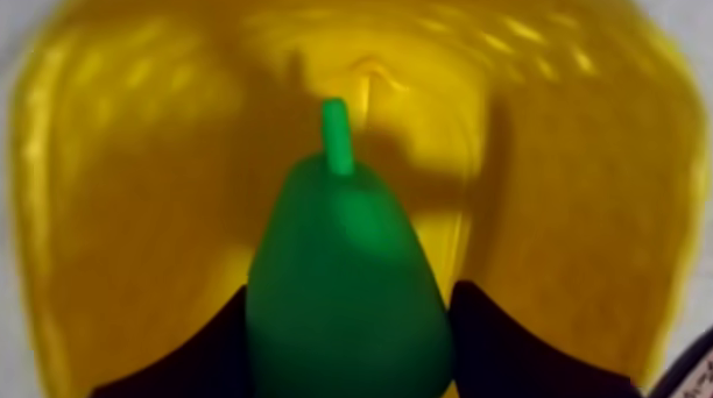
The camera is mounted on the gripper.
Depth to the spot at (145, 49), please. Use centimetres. 15.0 centimetres
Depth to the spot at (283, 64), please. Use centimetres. 19.7 centimetres
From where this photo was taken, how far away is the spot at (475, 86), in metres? 0.191 metres
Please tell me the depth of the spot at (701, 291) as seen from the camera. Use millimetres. 208 millimetres
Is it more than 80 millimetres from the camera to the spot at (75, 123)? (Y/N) Y
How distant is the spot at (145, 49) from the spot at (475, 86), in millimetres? 139 millimetres
